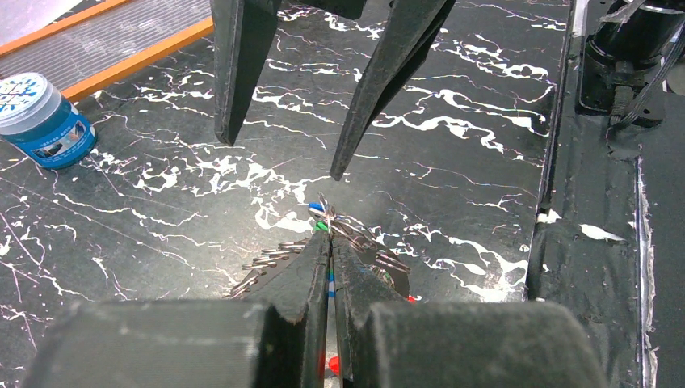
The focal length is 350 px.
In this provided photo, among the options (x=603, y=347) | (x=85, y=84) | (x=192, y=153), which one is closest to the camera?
(x=603, y=347)

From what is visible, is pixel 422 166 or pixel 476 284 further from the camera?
pixel 422 166

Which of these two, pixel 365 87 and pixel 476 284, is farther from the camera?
pixel 476 284

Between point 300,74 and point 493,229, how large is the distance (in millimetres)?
266

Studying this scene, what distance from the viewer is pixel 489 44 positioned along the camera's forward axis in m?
0.401

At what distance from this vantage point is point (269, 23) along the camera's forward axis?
13.6 cm

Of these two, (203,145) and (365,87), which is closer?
(365,87)

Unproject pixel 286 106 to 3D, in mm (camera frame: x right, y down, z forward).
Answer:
(-53, -97, 374)

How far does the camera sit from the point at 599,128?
0.321m

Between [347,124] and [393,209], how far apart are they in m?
0.171

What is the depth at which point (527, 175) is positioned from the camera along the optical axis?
29.8 centimetres

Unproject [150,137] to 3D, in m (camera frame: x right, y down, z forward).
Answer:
(-0.196, -0.064, 0.367)

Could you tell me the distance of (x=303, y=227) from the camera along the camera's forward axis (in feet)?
0.951

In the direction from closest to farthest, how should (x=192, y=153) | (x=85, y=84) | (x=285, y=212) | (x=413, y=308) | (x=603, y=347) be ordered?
(x=413, y=308) < (x=603, y=347) < (x=285, y=212) < (x=192, y=153) < (x=85, y=84)

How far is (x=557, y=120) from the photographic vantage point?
1.081 feet

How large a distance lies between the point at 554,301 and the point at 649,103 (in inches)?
8.94

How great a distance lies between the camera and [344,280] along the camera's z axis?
0.090 metres

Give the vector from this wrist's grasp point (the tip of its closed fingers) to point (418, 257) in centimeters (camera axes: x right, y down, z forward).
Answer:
(6.5, 2.8, 11.7)

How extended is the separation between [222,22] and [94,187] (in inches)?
11.65

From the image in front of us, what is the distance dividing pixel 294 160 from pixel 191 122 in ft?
0.432

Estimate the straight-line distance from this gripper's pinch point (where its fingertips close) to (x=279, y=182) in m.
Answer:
0.178

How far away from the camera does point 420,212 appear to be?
28.8cm

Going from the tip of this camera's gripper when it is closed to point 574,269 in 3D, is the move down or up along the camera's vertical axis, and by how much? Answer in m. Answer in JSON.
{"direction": "down", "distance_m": 0.035}

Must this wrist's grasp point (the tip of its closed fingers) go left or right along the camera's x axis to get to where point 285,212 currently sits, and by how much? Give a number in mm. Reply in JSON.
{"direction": "left", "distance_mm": 41}

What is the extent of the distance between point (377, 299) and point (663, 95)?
41.0 centimetres

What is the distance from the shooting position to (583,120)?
0.329 m

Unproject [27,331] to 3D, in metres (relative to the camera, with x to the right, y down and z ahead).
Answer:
(-0.235, 0.101, 0.262)
